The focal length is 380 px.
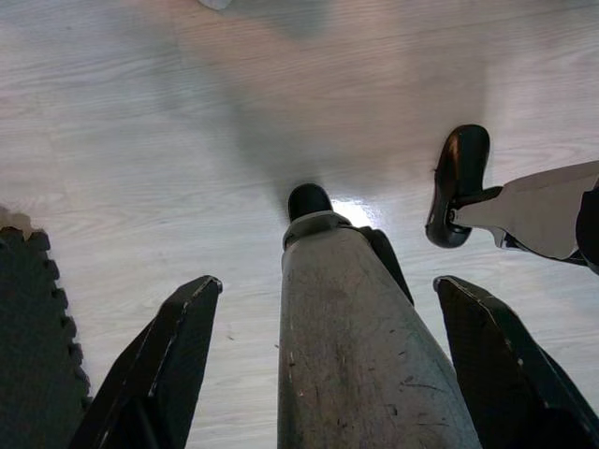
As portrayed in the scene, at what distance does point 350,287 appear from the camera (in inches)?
6.62

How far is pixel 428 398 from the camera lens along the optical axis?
0.362ft

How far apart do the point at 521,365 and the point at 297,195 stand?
50.0cm

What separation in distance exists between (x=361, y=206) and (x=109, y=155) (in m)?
0.389

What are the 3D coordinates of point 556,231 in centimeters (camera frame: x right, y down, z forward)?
(22.6, 0.7, 33.4)

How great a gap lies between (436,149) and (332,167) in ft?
0.540

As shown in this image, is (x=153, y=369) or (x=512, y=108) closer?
(x=153, y=369)

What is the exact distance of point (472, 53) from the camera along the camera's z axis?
1.781 feet

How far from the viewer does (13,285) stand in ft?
1.766

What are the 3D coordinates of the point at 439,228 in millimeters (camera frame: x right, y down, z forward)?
(210, 8, 578)

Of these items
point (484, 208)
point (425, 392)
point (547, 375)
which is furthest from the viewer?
point (484, 208)

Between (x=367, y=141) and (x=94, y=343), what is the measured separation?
1.803 feet

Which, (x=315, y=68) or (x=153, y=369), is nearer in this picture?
(x=153, y=369)

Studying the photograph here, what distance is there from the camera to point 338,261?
0.203 m

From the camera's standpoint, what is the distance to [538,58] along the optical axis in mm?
547

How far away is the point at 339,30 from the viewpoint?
1.739 feet

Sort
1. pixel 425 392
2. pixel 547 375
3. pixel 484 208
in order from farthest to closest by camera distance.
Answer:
pixel 484 208 > pixel 425 392 > pixel 547 375

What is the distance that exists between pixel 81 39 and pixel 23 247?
310 mm

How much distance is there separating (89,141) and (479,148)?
576 millimetres

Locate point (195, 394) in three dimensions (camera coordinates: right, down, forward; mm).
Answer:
(-25, 40, 88)

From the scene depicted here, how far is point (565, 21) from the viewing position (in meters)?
0.533

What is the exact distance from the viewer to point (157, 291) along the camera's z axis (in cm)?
61.1

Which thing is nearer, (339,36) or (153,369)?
(153,369)
